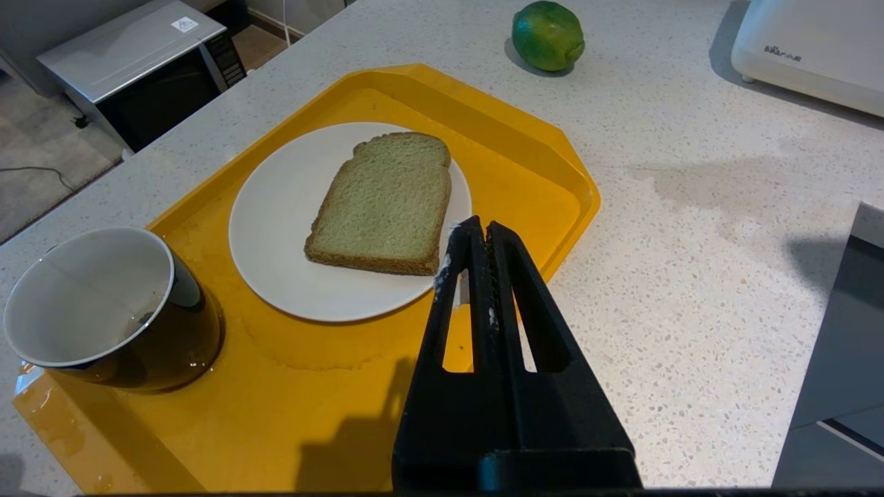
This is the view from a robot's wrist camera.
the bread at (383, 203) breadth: 10 cm.
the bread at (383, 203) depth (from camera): 37 cm.
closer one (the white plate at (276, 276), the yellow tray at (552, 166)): The white plate.
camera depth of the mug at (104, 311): 30 cm.
